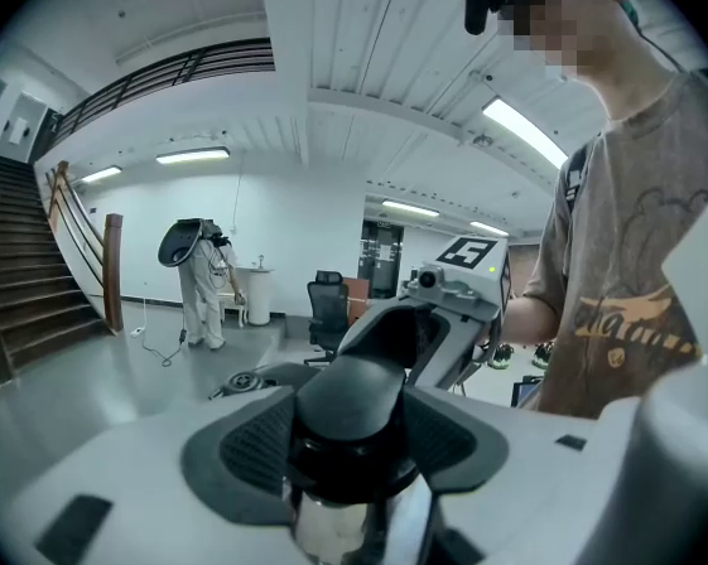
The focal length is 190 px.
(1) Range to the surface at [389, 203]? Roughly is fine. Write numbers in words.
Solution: eleven feet
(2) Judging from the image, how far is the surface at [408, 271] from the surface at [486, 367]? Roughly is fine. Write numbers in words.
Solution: ten feet
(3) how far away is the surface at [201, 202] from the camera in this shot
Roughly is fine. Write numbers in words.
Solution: eight feet
